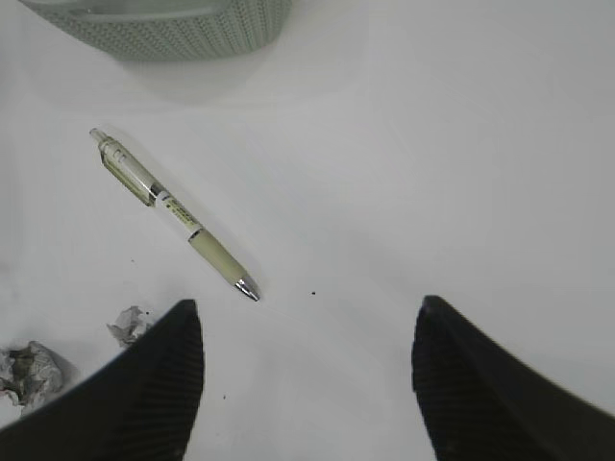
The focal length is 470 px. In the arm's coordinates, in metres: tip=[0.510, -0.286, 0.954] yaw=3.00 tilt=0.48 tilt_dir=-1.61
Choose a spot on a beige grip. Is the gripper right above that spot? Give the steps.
Beige grip: at (204, 242)
Where the gripper would land: (314, 266)
Error right in the picture ≈ -0.066 m
Error up in the picture ≈ 0.016 m
Picture right, in the arm's axes = (cos(yaw), sin(yaw)) = (cos(3.00), sin(3.00)) = (-0.990, 0.141)
Picture up, in the arm's axes = (-sin(yaw), cos(yaw)) = (-0.141, -0.990)
Move = error right * picture right + error up * picture up = -0.066 * (-0.990, 0.141) + 0.016 * (-0.141, -0.990) = (0.063, -0.025) m
New position = tip + move = (0.510, -0.286) + (0.063, -0.025) = (0.573, -0.311) m
Distance to move = sqrt(0.063^2 + (-0.025)^2) = 0.068 m
Lined up (within 0.02 m)? 0.068 >= 0.02, so no
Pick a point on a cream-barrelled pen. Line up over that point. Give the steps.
Cream-barrelled pen: at (131, 173)
Where the gripper would land: (314, 266)
Error right in the picture ≈ -0.111 m
Error up in the picture ≈ 0.058 m
Picture right, in the arm's axes = (cos(yaw), sin(yaw)) = (cos(3.00), sin(3.00)) = (-0.990, 0.141)
Picture up, in the arm's axes = (-sin(yaw), cos(yaw)) = (-0.141, -0.990)
Move = error right * picture right + error up * picture up = -0.111 * (-0.990, 0.141) + 0.058 * (-0.141, -0.990) = (0.102, -0.073) m
New position = tip + move = (0.510, -0.286) + (0.102, -0.073) = (0.612, -0.359) m
Distance to move = sqrt(0.102^2 + (-0.073)^2) = 0.125 m
Lined up before moving (within 0.02 m)? 0.125 >= 0.02, so no
